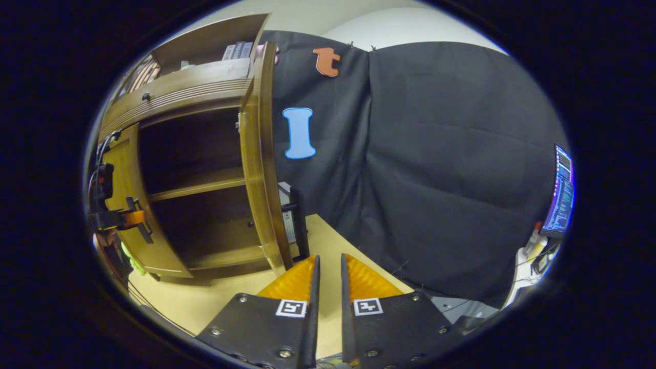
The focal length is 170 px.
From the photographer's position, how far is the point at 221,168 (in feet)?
2.072

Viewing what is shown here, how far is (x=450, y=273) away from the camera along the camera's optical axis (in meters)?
0.623

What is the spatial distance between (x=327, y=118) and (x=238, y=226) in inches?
33.32

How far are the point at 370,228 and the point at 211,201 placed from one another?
105.0cm

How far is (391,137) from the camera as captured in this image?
0.925 meters

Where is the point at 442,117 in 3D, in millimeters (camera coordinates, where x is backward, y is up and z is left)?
(-634, 422, -595)

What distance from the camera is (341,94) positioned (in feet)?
3.145

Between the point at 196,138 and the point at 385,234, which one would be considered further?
the point at 385,234

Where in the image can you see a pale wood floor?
(215,303)

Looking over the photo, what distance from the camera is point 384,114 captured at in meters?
0.943

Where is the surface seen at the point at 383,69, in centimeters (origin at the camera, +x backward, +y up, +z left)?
(-85.8, 99.8, -40.0)

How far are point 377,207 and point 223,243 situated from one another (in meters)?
0.969

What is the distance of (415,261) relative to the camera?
2.720 ft

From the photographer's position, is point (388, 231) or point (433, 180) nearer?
point (433, 180)

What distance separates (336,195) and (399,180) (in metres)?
0.419

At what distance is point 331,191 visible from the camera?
1055 millimetres

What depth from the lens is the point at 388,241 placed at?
102.5cm

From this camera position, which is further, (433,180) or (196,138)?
(433,180)
